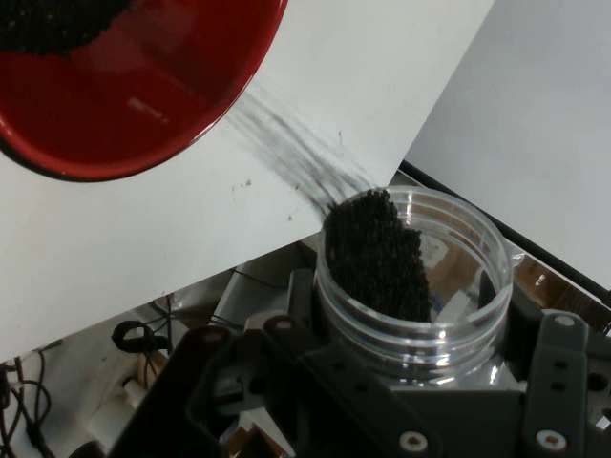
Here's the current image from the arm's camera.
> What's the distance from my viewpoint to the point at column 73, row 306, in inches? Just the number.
15.4
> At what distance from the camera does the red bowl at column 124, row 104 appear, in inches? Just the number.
10.6
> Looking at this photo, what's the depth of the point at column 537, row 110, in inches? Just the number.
44.0
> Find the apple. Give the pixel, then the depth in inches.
Not found
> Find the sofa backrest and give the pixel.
Sofa backrest not visible
